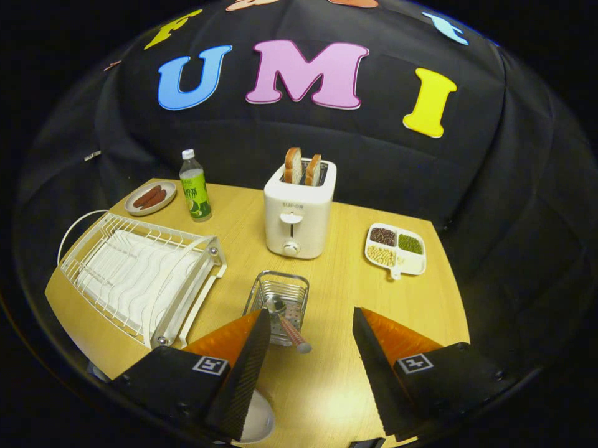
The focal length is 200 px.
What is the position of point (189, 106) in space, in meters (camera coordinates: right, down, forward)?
(-0.390, -0.470, 0.517)

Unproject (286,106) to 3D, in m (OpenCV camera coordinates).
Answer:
(-0.046, -0.406, 0.519)

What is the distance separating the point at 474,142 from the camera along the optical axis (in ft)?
1.56

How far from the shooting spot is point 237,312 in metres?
0.30

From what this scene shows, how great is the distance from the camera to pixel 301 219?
34.2 centimetres

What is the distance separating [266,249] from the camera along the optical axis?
0.43m

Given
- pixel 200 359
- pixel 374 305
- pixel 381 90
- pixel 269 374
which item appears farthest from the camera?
pixel 381 90

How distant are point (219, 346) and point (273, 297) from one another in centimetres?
22.7

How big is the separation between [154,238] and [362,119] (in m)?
0.68

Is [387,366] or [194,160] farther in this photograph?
[194,160]

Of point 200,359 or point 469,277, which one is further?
point 469,277

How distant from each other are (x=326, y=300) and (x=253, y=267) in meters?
0.16

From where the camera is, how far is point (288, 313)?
0.935ft

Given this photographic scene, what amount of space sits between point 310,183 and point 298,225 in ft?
0.30

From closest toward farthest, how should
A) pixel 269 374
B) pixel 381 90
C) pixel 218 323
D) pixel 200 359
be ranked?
pixel 200 359 → pixel 269 374 → pixel 218 323 → pixel 381 90

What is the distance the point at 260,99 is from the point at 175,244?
52.2cm

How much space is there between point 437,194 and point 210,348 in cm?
83.6

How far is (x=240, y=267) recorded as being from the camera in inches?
14.93

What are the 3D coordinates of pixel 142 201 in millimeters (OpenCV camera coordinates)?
(-508, -88, 515)

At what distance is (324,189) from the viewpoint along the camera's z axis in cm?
34.1

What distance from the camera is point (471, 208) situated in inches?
24.12

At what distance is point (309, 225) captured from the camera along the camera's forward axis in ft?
1.16

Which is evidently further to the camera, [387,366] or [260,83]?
[260,83]
